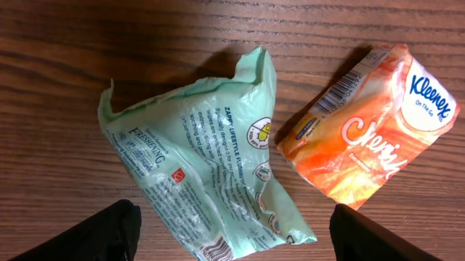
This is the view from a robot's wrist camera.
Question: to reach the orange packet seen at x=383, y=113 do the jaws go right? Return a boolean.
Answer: true

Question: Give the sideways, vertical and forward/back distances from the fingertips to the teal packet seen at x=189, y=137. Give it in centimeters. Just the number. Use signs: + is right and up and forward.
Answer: [-1.5, 3.1, 0.8]

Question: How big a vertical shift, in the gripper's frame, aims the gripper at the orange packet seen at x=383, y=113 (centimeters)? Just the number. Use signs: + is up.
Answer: 3.4

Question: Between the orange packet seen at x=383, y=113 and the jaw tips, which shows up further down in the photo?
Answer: the jaw tips

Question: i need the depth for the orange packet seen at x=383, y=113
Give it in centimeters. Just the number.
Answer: 10.3

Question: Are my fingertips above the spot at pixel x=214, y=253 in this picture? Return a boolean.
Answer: true

